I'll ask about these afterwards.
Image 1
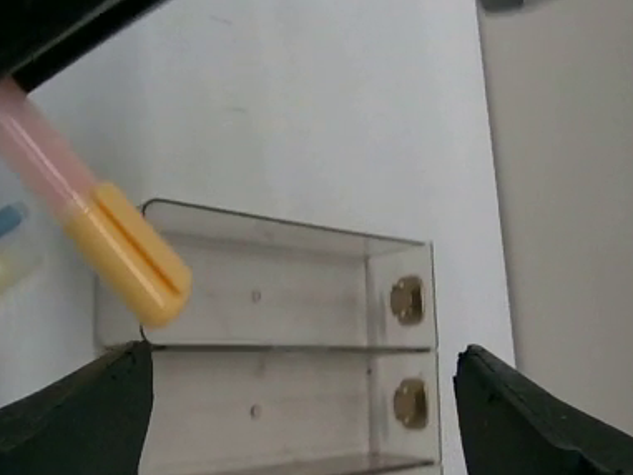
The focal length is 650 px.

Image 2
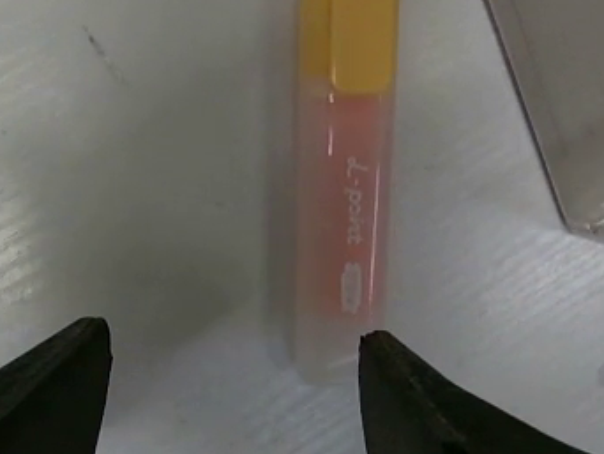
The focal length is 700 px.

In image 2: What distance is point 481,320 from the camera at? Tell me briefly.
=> Maybe 7.7 inches.
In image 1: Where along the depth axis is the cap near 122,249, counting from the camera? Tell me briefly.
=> Close to 7.4 inches.
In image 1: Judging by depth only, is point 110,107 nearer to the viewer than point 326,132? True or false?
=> True
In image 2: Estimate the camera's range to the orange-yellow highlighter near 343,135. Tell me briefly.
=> About 6.7 inches.
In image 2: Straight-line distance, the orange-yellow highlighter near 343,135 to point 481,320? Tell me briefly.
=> approx 2.7 inches
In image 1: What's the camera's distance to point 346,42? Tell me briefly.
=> Somewhere near 21.7 inches.
